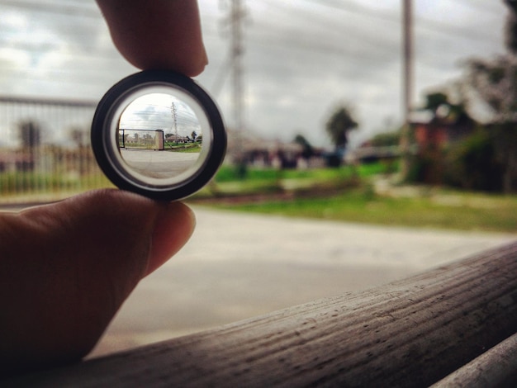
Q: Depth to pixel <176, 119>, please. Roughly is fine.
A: About 12 cm.
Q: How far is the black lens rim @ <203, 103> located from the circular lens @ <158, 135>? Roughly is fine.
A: About 1 cm.
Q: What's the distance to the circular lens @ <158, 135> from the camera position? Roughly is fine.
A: About 12 cm.
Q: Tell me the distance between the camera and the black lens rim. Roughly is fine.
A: About 12 cm.
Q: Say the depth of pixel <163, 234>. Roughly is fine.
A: About 12 cm.
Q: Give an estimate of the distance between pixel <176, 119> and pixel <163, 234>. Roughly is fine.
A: About 2 cm.
